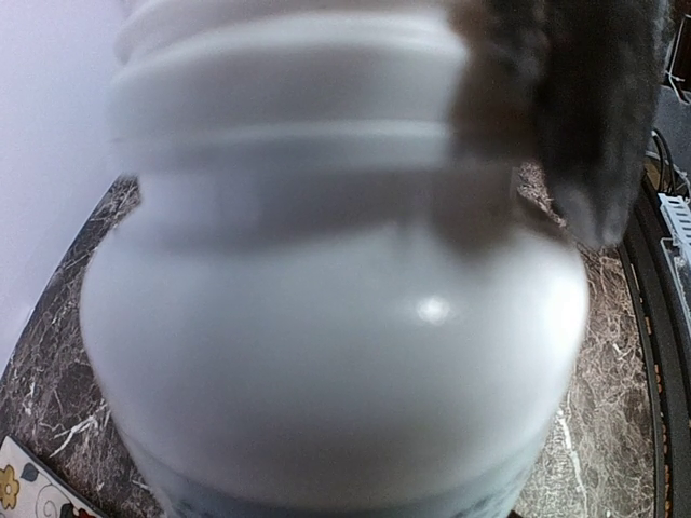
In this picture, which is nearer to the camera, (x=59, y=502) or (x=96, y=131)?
(x=59, y=502)

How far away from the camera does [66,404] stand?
30.0 cm

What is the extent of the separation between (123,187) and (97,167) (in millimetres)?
82

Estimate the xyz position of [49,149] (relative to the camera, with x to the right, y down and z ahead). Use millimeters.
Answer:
(-447, -173, 438)

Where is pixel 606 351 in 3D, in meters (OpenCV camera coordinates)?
(0.217, 0.073, 0.238)

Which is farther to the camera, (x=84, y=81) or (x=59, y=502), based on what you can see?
(x=84, y=81)

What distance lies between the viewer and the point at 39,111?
407 mm

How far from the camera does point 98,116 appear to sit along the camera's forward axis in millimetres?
525

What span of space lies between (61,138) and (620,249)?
760 mm

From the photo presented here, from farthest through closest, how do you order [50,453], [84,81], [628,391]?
[84,81]
[50,453]
[628,391]

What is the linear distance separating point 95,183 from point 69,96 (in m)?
0.16

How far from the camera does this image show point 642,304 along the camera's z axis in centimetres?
25.2

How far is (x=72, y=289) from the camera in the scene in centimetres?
40.3

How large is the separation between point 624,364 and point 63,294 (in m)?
0.62

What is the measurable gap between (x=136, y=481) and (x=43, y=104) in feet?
1.77

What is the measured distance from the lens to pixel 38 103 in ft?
1.32

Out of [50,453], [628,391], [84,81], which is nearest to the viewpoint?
[628,391]

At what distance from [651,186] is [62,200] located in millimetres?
824

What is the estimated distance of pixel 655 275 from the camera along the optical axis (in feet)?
0.85

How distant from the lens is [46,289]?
41.9 centimetres

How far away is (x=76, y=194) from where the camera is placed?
50.0 centimetres

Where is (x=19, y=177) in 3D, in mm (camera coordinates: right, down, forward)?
(-460, -121, 391)
